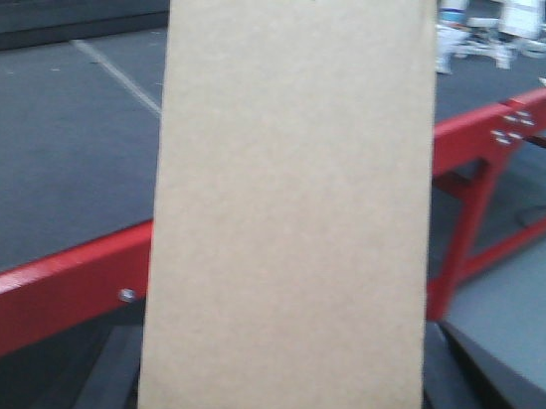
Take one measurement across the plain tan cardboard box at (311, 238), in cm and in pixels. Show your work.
Real size ≈ 5.0 cm
Edge pixels: (154, 232), (426, 244)
Size in the image = √((426 − 154)² + (244 − 232)²) = 272 px
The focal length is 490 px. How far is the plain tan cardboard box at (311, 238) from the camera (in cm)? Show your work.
Depth = focal length × real size / size in the image = 490 × 5.0 / 272 = 9.0 cm
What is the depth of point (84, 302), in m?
0.619
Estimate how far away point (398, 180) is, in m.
0.090
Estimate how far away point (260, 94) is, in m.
0.091
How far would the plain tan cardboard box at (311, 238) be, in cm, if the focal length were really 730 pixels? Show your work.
Depth = focal length × real size / size in the image = 730 × 5.0 / 272 = 13.4 cm
